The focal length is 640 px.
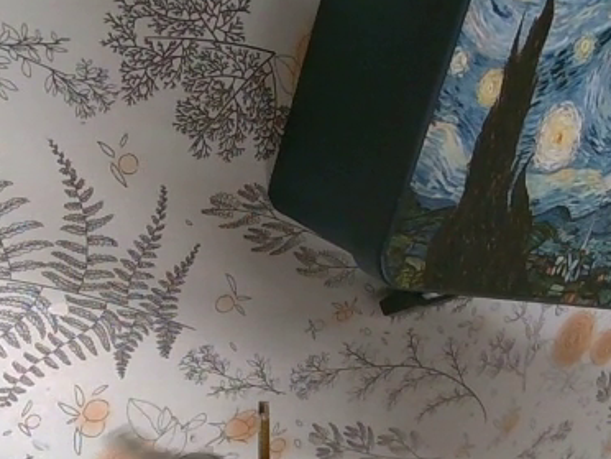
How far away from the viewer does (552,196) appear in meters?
0.233

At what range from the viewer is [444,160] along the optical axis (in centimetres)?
19.8

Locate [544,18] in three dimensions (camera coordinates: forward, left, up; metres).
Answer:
(0.201, -0.071, 0.063)

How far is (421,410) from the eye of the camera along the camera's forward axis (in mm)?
357

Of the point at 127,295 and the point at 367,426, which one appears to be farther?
the point at 367,426

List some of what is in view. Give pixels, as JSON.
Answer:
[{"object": "padlock", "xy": [418, 301]}, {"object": "key", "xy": [263, 446]}]

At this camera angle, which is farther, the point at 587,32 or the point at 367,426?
the point at 367,426

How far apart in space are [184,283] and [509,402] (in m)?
0.247

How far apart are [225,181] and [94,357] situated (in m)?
0.084

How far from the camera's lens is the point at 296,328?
0.947 ft

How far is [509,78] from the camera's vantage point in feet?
0.663

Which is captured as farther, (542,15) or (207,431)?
(207,431)

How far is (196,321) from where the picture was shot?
0.846 ft

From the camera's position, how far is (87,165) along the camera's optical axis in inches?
8.45

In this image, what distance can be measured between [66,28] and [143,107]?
36mm

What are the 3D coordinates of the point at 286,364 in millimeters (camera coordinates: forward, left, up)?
(292, 9, -62)

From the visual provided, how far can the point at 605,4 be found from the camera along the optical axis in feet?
0.702

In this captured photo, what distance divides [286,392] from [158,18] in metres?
0.174
